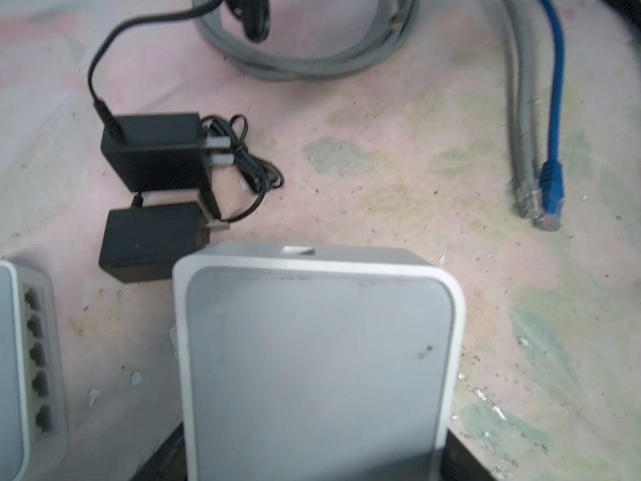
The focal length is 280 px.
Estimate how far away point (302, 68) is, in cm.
21.0
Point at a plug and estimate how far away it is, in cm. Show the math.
Position in the image: (552, 179)
Edge pixels: (547, 230), (555, 160)
Span in pixels = √((555 - 547)² + (230 - 160)²) = 70 px
True span ≈ 4.4 cm
Depth = focal length × true span / span in pixels = 280 × 4.4 / 70 = 17.6 cm
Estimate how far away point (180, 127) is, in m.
0.153
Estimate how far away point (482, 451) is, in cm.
14.8
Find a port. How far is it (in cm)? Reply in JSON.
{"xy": [41, 380], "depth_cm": 14.5}
